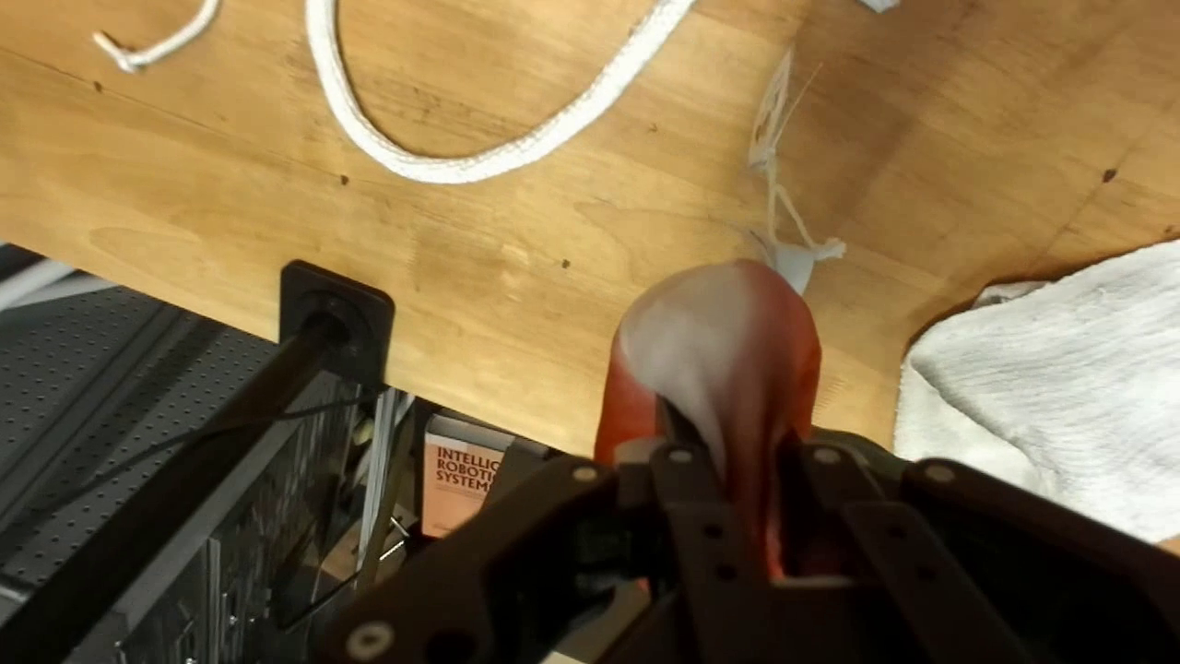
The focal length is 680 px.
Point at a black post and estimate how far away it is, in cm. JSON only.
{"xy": [47, 628], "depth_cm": 27.5}
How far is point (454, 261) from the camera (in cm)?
41.6
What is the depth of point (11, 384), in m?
0.999
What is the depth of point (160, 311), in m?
1.068
